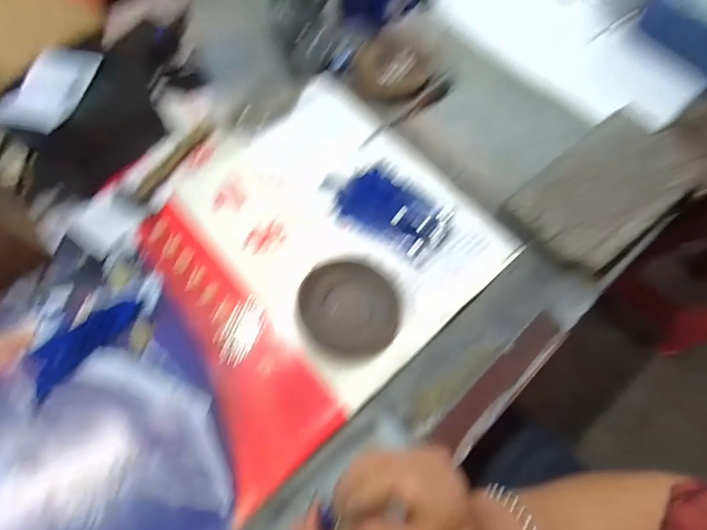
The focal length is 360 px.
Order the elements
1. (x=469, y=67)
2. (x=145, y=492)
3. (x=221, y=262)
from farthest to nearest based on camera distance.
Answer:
(x=469, y=67), (x=221, y=262), (x=145, y=492)

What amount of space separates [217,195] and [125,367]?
228 millimetres

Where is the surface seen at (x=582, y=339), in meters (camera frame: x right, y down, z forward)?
(0.709, 0.231, 1.111)

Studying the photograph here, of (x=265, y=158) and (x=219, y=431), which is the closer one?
(x=219, y=431)

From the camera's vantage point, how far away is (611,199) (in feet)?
1.472

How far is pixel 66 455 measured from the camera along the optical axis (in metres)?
0.358

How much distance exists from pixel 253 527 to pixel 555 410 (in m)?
1.143

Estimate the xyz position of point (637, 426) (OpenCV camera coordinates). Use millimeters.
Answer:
(832, 471, 1052)

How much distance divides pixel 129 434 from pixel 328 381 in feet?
0.678

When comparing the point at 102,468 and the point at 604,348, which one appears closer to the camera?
the point at 102,468

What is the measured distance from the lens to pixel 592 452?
3.686ft

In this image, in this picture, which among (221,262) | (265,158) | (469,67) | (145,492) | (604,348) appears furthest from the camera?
(604,348)

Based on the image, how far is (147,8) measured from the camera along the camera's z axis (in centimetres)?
52.4

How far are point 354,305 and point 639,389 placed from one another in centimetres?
107.4

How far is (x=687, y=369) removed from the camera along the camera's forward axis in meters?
1.232

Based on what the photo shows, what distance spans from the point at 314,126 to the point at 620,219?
0.416 meters

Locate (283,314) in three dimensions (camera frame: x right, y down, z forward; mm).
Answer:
(-78, 56, 404)

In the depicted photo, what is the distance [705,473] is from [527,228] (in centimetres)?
107.0

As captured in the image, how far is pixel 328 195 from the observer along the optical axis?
1.529 feet

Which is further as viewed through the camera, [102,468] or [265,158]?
[265,158]

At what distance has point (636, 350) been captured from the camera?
102.5cm

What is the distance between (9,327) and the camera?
1.327 feet

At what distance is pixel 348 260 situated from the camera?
43.2cm
